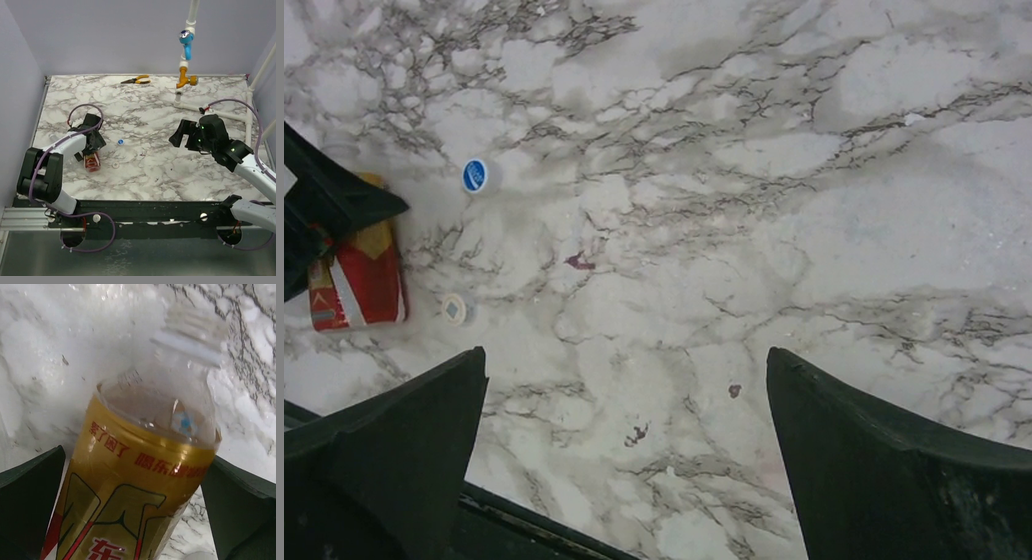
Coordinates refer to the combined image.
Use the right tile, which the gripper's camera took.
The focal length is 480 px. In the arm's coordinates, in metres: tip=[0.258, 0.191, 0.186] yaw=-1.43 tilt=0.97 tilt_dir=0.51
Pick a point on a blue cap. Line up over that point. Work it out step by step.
Blue cap: at (475, 176)
Where the gripper would land: (765, 329)
Error right in the picture: about -0.228 m
Error up in the picture: about 0.123 m
Picture right, in the arm's axes = (cos(yaw), sin(yaw)) = (cos(-1.43), sin(-1.43)) = (0.140, -0.990)
Picture up, in the arm's axes = (-sin(yaw), cos(yaw)) = (0.990, 0.140)
Move = error right * picture right + error up * picture up = -0.228 * (0.140, -0.990) + 0.123 * (0.990, 0.140) = (0.090, 0.243) m
New position = tip + move = (0.258, 0.191) + (0.090, 0.243) = (0.348, 0.434) m
Distance to move = sqrt(0.090^2 + 0.243^2) = 0.259 m
Lined up before moving (within 0.02 m)? 0.259 >= 0.02, so no
